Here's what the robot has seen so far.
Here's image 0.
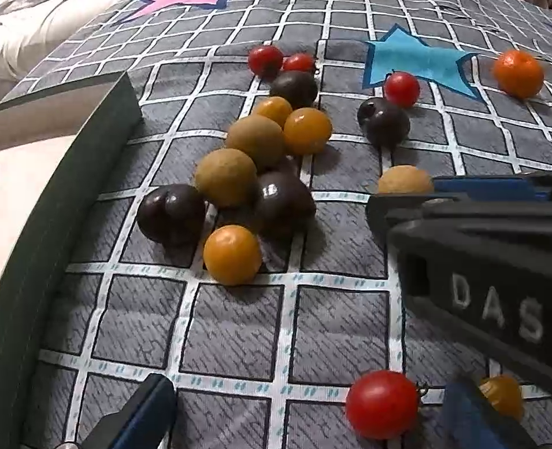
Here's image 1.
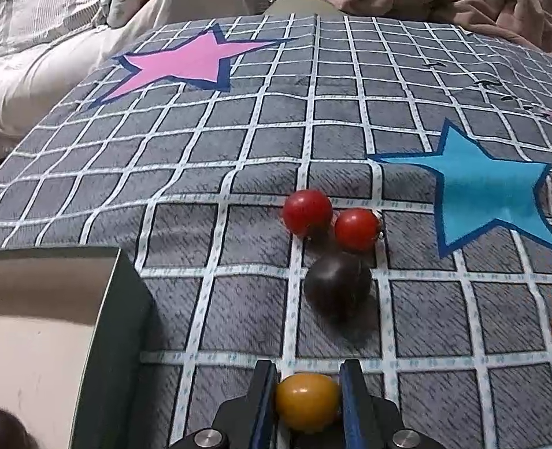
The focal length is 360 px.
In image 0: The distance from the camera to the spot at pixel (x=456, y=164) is 167 millimetres.
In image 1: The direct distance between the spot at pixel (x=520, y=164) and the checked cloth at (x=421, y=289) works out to 132 millimetres.
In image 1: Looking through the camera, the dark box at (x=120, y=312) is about 125 millimetres away.
